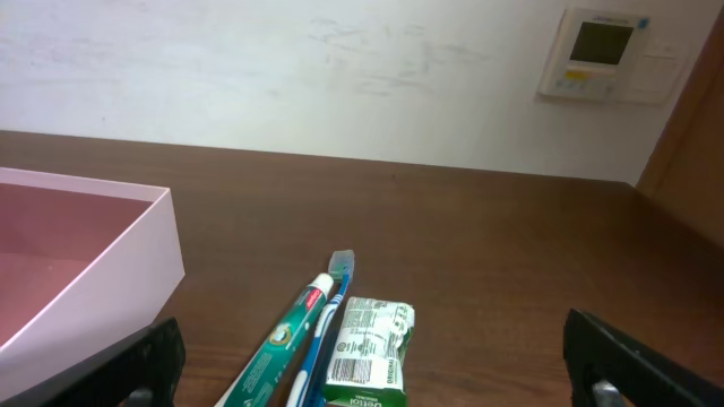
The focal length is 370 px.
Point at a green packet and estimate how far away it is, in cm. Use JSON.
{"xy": [363, 383], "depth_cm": 23.2}
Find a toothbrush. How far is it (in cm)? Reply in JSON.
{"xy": [341, 269], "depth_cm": 35.5}
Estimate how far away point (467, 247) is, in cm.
43.9
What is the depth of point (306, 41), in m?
0.534
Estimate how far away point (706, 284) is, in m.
0.429
